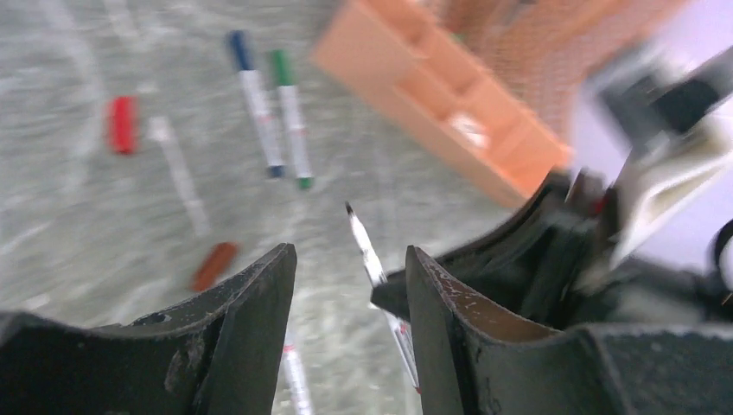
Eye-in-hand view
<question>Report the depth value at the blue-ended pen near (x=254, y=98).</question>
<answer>Around 33.2 centimeters.</answer>
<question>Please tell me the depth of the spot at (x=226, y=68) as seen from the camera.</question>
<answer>The camera is 33.2 centimeters from the spot at (x=226, y=68).</answer>
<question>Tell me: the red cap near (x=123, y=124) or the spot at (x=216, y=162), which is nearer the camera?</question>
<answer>The red cap near (x=123, y=124), by the look of it.</answer>
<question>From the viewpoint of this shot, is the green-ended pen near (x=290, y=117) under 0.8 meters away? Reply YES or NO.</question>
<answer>YES</answer>
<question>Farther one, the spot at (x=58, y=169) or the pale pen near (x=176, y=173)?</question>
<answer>The pale pen near (x=176, y=173) is deeper.</answer>
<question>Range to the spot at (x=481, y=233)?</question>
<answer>The camera is 46.7 centimeters from the spot at (x=481, y=233).</answer>
